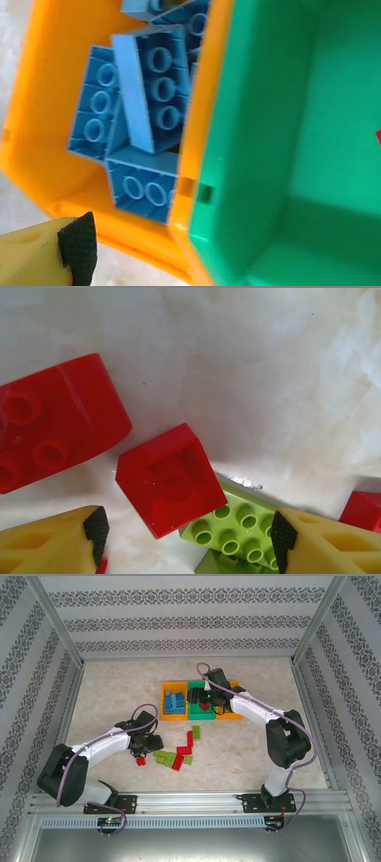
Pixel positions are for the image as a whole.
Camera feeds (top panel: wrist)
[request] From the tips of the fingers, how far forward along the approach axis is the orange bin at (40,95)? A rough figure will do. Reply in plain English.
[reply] 12 centimetres forward.
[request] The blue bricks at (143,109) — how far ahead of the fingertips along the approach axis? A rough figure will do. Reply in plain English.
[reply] Close to 10 centimetres.
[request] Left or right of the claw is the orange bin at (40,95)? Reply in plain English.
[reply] From what I can see, left.
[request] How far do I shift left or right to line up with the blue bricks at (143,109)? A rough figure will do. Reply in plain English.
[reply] 5 centimetres left or so.
